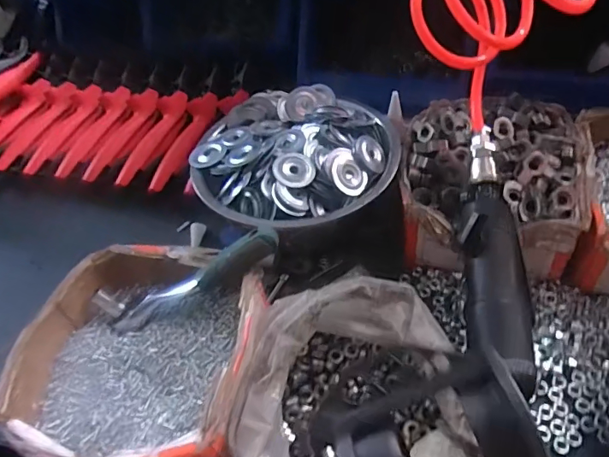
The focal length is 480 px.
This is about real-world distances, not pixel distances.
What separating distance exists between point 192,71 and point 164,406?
393mm

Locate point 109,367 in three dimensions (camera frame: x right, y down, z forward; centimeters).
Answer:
(-14.2, 10.1, 35.8)

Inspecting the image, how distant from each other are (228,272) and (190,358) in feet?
0.241

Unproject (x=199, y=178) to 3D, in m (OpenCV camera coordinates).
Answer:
(-0.092, -0.044, 0.429)

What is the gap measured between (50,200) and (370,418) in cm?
49.9

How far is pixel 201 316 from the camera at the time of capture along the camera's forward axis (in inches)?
15.05

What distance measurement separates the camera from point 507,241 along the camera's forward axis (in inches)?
13.04

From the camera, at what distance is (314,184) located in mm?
406

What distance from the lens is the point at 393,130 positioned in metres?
0.449

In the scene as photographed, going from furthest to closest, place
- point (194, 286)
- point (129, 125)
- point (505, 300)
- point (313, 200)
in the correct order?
point (129, 125), point (313, 200), point (194, 286), point (505, 300)

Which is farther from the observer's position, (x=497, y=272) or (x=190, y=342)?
(x=190, y=342)

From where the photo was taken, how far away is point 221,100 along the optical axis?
0.552 m

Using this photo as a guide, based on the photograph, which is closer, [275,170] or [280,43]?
[275,170]

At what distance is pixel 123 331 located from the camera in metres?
0.378

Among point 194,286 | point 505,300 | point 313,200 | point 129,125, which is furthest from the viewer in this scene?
point 129,125

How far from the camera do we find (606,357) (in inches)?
13.73

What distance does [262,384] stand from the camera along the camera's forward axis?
0.294 meters

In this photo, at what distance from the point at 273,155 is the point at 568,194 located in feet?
0.789

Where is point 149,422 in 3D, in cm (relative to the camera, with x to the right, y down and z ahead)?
(-10.4, 13.0, 33.1)

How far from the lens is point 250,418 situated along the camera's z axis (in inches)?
11.20

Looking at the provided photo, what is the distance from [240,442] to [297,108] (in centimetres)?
32.1

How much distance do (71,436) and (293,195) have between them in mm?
231

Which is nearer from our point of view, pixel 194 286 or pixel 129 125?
pixel 194 286
